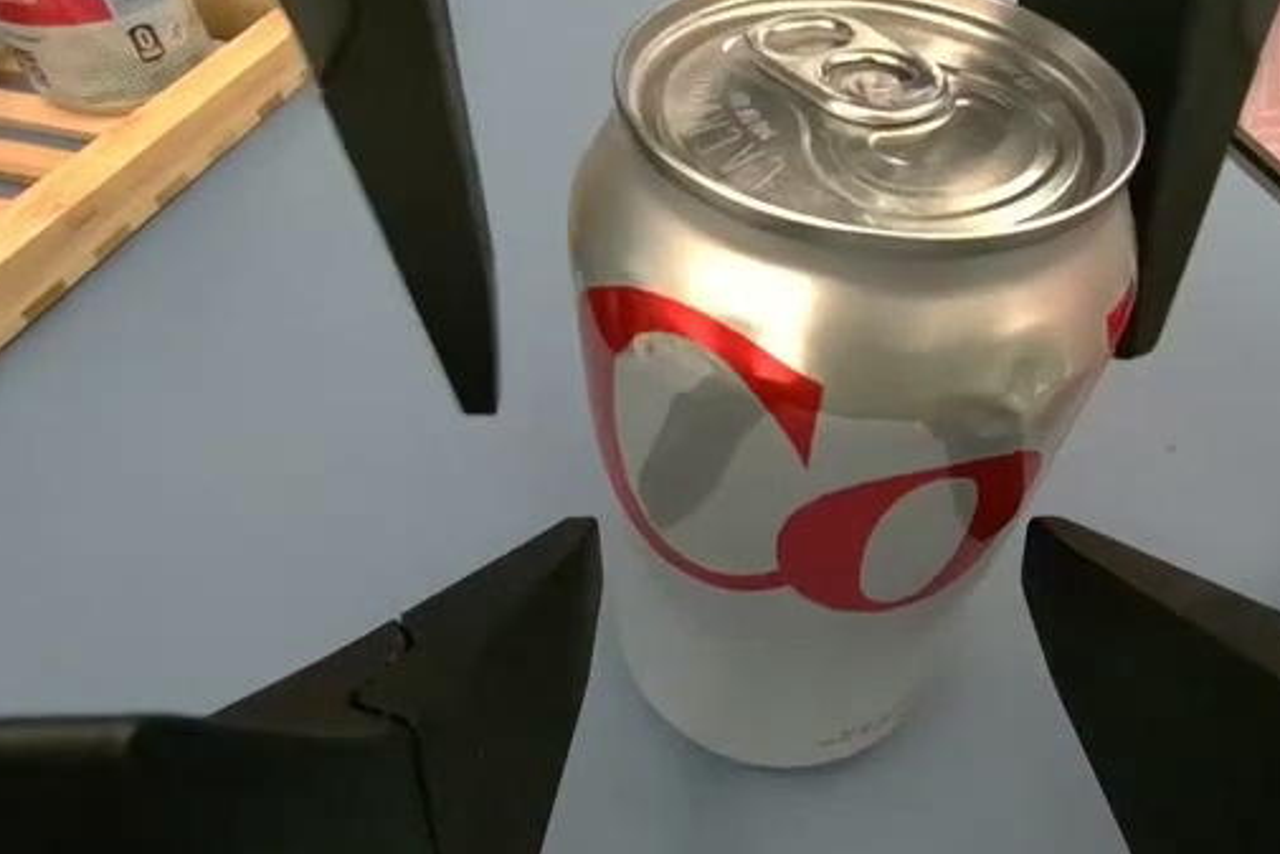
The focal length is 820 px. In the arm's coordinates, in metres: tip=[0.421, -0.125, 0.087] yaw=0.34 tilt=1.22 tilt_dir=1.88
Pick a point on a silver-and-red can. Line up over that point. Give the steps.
Silver-and-red can: pixel (857, 236)
Going straight down, the gripper lands at: (813, 553)
Gap right in the picture ≈ -0.004 m
Gap up in the picture ≈ -0.007 m (measured parallel to the ground, though from here the point appears above the landing spot)
Picture right, in the arm's axes = (cos(yaw), sin(yaw)) = (cos(0.34), sin(0.34)) = (0.943, 0.333)
Picture up, in the arm's axes = (-sin(yaw), cos(yaw)) = (-0.333, 0.943)
Move = gap right * picture right + gap up * picture up = -0.004 * (0.943, 0.333) + (-0.007) * (-0.333, 0.943) = (-0.001, -0.008) m
Target = tip + move = (0.421, -0.125) + (-0.001, -0.008) = (0.420, -0.133) m
Length of the move = sqrt((-0.001)^2 + (-0.008)^2) = 0.008 m
Lined up before the move (within 0.02 m)? 0.008 < 0.02, so yes
